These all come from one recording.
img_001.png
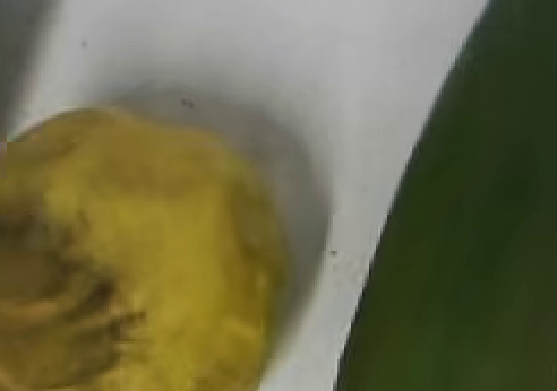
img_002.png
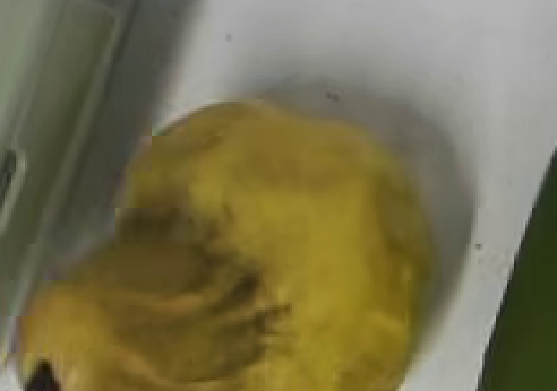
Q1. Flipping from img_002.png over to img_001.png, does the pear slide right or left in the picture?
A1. left

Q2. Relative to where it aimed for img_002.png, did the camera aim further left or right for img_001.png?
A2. right

